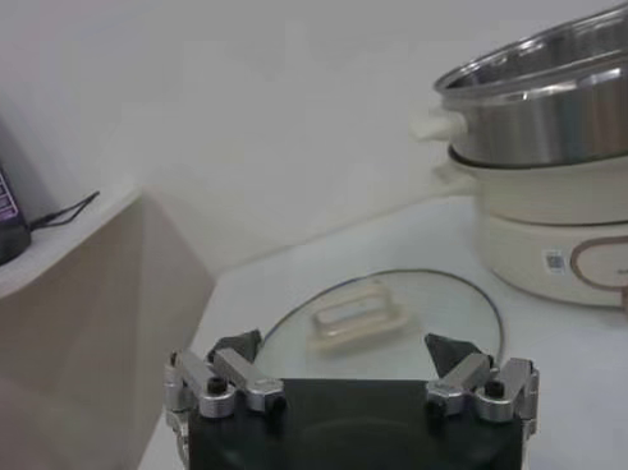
Operator: Is the gap between the camera and the lid at 358,313 smaller than 0.9 m? Return a boolean.
Robot: True
Operator: Is the gap between the camera and the spot at 161,391 smaller than 0.6 m? Return a boolean.
Robot: False
Operator: Is the gap between the camera and the spot at 307,31 smaller than 0.82 m? Return a boolean.
Robot: True
Operator: Is the gap between the camera and the spot at 70,100 smaller than 0.95 m? Return a boolean.
Robot: True
Operator: Is the gap between the camera and the spot at 429,267 smaller than 0.4 m? Return a boolean.
Robot: False
